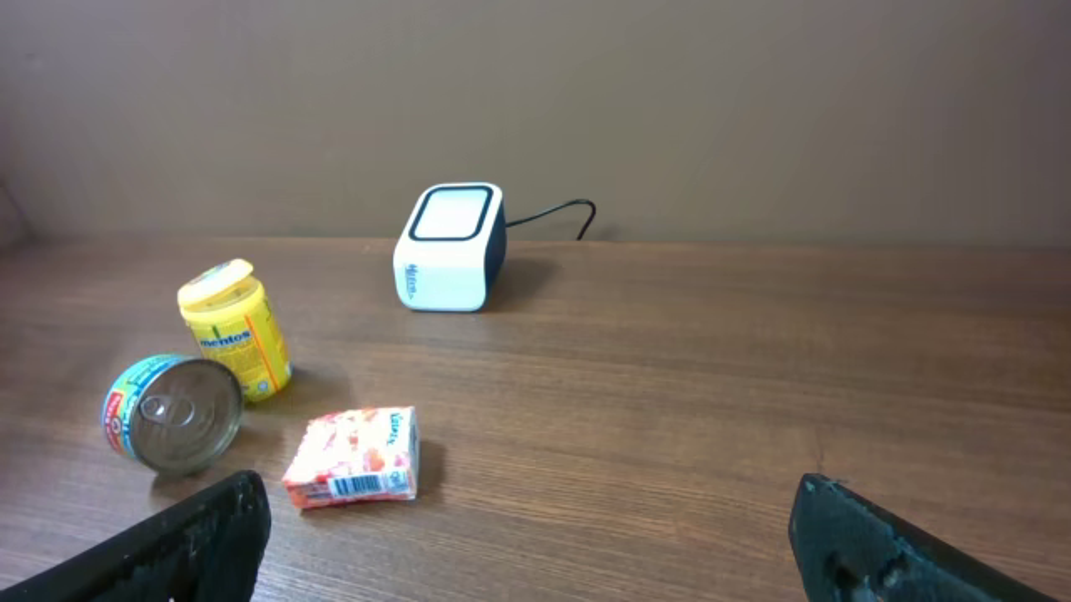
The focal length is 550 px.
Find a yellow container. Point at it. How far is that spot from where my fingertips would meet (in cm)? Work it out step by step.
Where the fingertips would meet: at (529, 498), depth ≈ 9.5 cm
Yellow container: at (225, 306), depth ≈ 38.2 cm
Forward = object depth - fingertip depth = 38.2 - 9.5 = 28.7 cm
Right of the fingertips ≈ -21.6 cm
Down from the fingertips ≈ -2.9 cm
Total distance = √(forward² + right² + down²) = √(28.7² + (-21.6)² + (-2.9)²) = 36.0 cm
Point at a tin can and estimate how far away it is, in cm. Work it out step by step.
Pixel: (173, 400)
Edges: (157, 470), (185, 356)
Size in the image = √((185 - 157)² + (470 - 356)²) = 117 px
Physical size ≈ 7.1 cm
Depth = focal length × physical size / size in the image = 550 × 7.1 / 117 = 33.4 cm
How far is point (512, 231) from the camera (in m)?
0.67
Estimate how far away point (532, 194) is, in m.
0.64
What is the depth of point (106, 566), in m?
0.06
